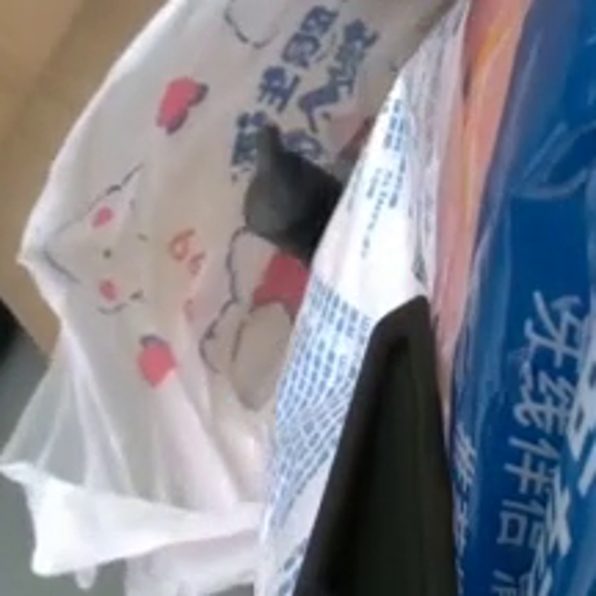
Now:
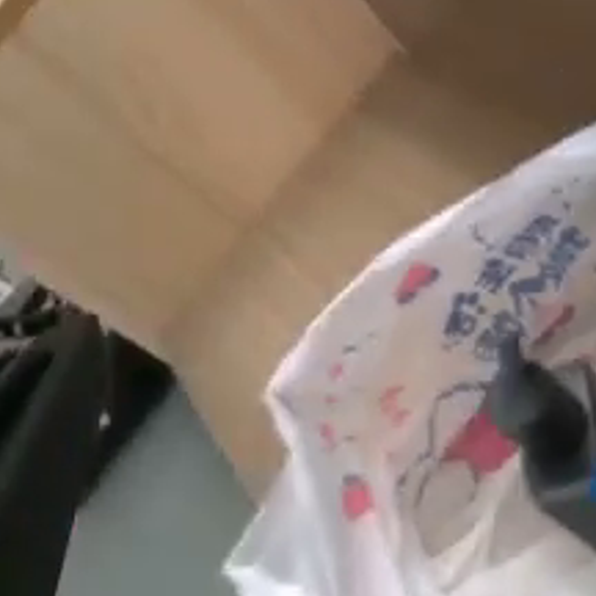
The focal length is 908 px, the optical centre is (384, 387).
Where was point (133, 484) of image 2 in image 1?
[10, 413]
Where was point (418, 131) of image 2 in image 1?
out of view
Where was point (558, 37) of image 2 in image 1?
out of view
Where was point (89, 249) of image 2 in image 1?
out of view
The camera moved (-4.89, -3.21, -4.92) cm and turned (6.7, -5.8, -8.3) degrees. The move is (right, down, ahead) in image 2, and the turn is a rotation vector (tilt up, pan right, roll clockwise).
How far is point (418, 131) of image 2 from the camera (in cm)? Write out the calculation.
In image 1: out of view, so can't triangulate
Estimated depth ≈ 65.3 cm
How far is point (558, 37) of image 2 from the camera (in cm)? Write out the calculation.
In image 1: out of view, so can't triangulate
Estimated depth ≈ 60.8 cm
